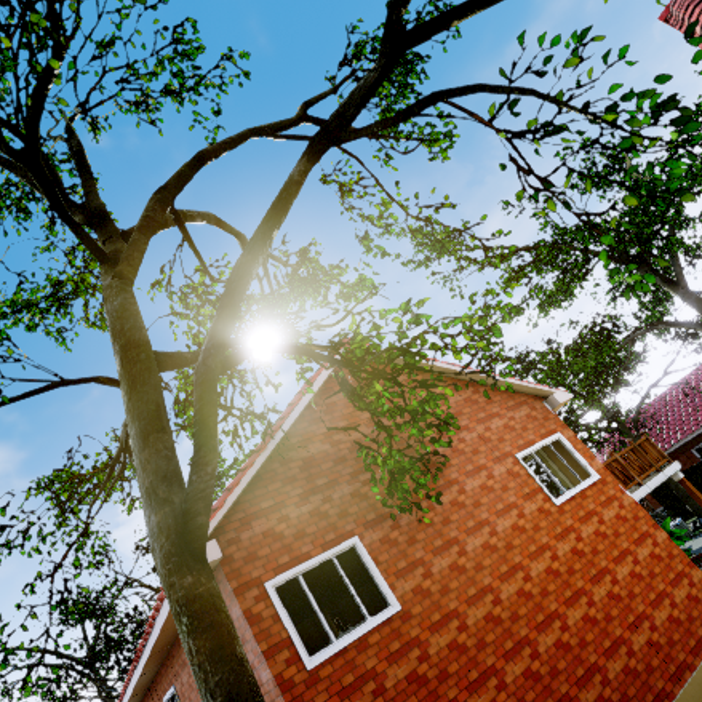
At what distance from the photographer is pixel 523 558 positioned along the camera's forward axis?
10.4 meters

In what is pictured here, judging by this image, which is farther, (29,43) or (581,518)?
(581,518)

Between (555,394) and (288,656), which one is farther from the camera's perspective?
(555,394)

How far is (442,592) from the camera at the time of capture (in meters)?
9.16

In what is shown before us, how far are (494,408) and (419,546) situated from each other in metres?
4.90

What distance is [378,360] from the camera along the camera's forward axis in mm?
8730

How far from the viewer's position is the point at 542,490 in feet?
39.4

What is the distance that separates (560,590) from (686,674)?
2.71m

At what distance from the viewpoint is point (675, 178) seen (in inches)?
264

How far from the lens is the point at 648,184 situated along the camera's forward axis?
6.46m

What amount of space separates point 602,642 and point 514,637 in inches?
77.9

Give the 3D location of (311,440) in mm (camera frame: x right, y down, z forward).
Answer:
(-860, 1830, 10271)

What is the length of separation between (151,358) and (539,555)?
8.72m

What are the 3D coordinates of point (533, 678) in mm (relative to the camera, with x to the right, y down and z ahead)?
(3045, 5580, 8763)

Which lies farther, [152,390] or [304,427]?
[304,427]

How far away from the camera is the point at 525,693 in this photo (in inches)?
336

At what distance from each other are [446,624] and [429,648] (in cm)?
59

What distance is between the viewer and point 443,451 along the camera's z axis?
11.6 meters

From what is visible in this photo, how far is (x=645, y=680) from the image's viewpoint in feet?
31.7

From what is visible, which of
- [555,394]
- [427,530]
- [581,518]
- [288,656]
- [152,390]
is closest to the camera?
[152,390]

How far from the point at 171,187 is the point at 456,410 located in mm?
8126

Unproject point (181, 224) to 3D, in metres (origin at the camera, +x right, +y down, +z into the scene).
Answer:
(-3.30, -2.42, 9.70)

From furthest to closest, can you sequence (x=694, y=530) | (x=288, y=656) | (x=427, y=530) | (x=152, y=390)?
(x=694, y=530)
(x=427, y=530)
(x=288, y=656)
(x=152, y=390)
